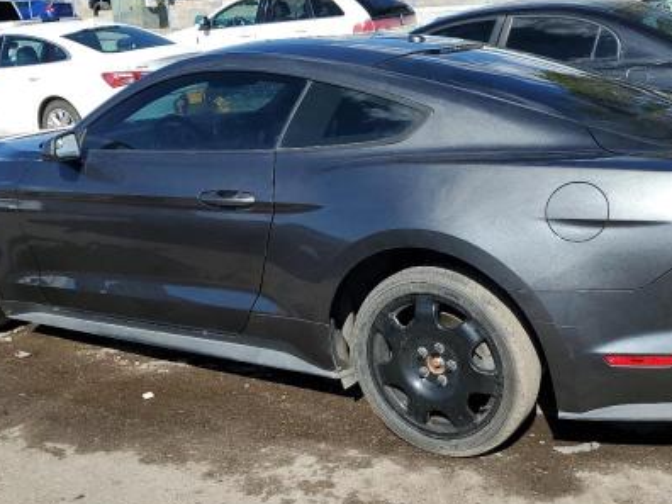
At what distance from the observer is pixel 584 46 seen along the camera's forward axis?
7321mm

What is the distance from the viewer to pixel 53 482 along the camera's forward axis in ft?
11.5

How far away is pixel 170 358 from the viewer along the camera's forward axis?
469 cm

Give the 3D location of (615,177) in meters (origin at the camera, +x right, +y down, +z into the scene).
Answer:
(0.91, -0.24, 2.96)

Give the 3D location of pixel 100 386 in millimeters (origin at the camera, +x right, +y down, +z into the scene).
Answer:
(-1129, 645, 4416)

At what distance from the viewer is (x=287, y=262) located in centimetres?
359

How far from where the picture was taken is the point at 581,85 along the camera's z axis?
370cm

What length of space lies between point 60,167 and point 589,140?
2.51 metres

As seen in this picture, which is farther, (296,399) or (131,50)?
(131,50)

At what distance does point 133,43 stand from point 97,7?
75.9ft

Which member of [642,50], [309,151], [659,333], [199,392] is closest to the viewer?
[659,333]

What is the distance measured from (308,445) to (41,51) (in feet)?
28.4

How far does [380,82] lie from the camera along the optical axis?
3.53 meters

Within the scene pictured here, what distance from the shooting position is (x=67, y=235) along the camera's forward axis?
433cm

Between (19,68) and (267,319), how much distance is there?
8535 mm

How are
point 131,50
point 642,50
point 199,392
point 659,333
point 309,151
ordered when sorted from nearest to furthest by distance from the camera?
point 659,333, point 309,151, point 199,392, point 642,50, point 131,50

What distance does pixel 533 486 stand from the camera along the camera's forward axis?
324 centimetres

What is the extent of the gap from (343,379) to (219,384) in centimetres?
85

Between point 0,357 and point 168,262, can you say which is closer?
point 168,262

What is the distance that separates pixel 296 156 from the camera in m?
3.61

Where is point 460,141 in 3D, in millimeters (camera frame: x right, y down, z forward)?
(450, -397, 3281)

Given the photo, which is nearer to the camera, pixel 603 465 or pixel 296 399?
pixel 603 465

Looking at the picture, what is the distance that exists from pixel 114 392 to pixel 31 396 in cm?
40
